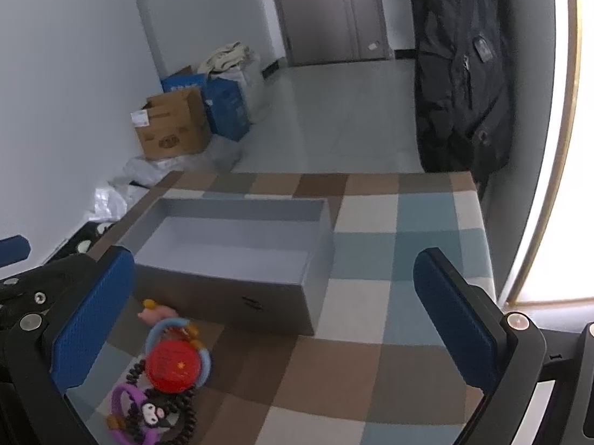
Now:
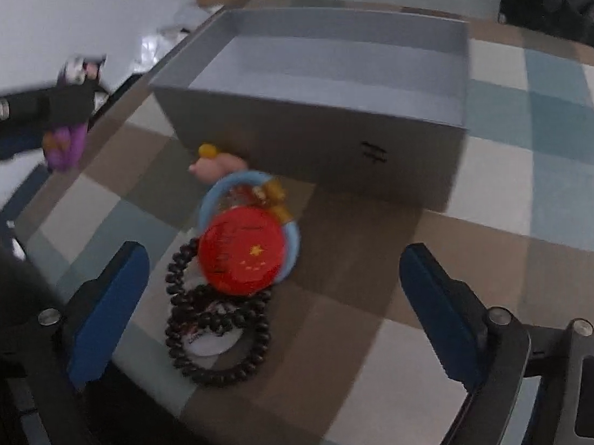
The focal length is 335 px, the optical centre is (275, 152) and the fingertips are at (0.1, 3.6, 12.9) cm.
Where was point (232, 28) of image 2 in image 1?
[164, 211]
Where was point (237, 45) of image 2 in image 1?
[168, 224]
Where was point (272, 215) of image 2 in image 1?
[192, 344]
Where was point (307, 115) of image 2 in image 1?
[207, 283]
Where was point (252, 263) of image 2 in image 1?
[178, 372]
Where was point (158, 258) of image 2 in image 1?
[120, 373]
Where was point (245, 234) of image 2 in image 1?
[174, 356]
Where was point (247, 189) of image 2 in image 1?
[175, 329]
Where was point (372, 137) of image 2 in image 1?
[248, 295]
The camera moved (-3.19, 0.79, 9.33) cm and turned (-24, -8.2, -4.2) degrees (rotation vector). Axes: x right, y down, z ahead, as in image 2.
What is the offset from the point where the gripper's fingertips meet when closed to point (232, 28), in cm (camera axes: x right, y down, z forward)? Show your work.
Match in image 1: (164, 211)
Lens distortion: too large to triangulate
Depth: about 25.0 cm
Right of the camera: about -3.5 cm
Down from the camera: about -9.8 cm
Offset = (right, down, depth) - fingertips = (-3.5, -9.8, 25.0) - (0.1, 3.6, 12.9) = (-3.6, -13.4, 12.1) cm
Between the fingers? no
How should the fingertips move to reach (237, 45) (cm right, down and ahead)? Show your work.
Match in image 1: (168, 224)
Lens distortion: too large to triangulate
Depth: about 25.9 cm
Right of the camera: about -3.1 cm
Down from the camera: about -8.7 cm
Offset = (right, down, depth) - fingertips = (-3.1, -8.7, 25.9) - (0.1, 3.6, 12.9) = (-3.2, -12.3, 13.0) cm
Between the fingers? no
